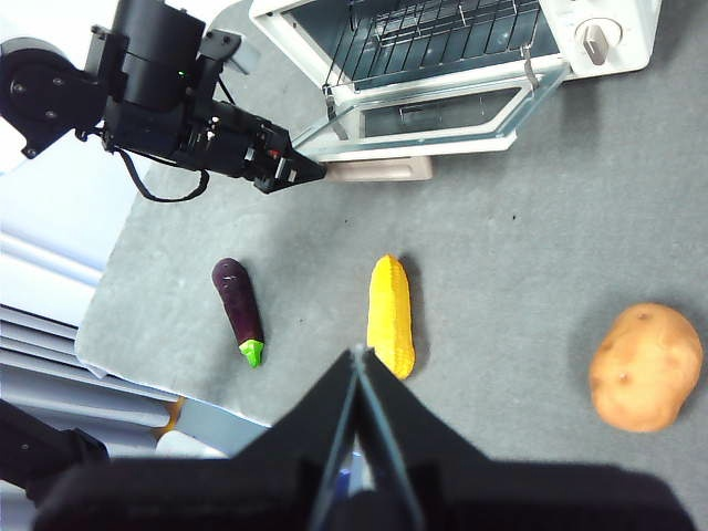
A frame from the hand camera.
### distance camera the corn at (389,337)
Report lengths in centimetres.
48 centimetres

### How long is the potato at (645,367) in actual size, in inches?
4 inches

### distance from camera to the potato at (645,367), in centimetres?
33 centimetres

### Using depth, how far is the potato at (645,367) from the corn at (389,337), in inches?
9 inches

